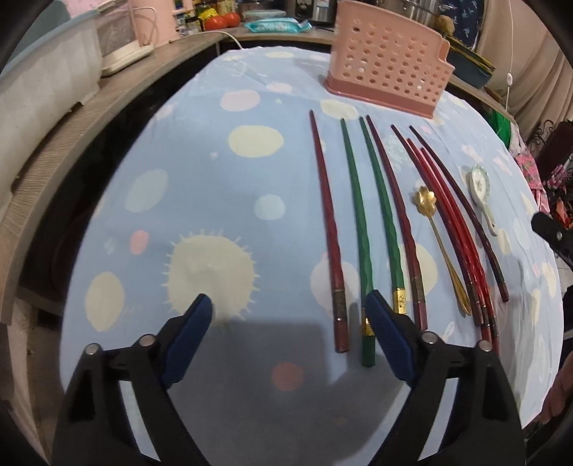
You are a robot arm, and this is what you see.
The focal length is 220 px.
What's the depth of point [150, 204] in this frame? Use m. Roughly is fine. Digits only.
0.16

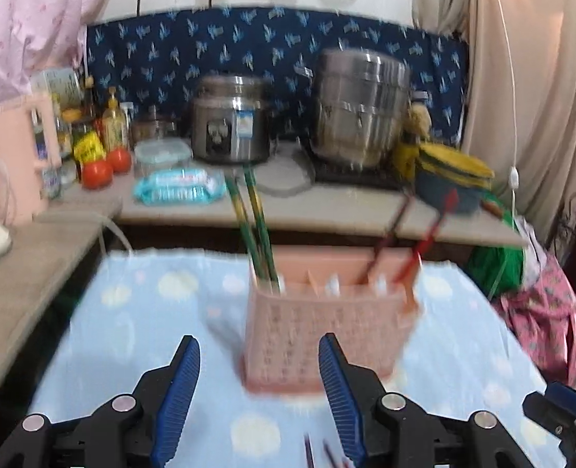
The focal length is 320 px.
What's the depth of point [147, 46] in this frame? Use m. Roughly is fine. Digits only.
0.93

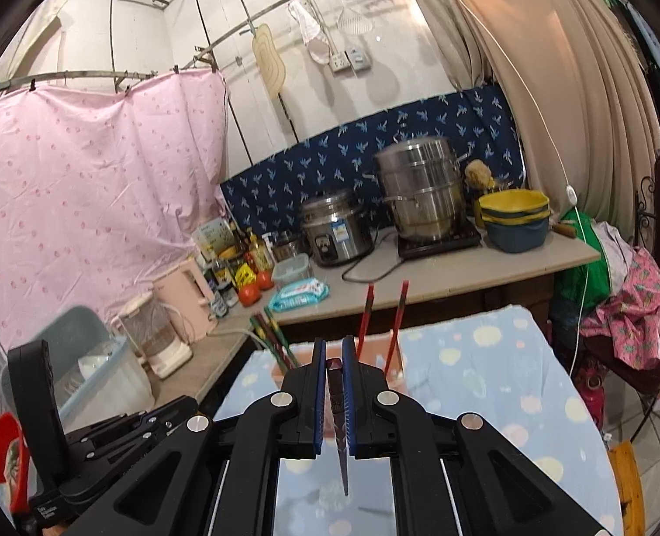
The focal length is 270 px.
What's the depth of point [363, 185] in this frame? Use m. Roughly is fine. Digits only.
1.16

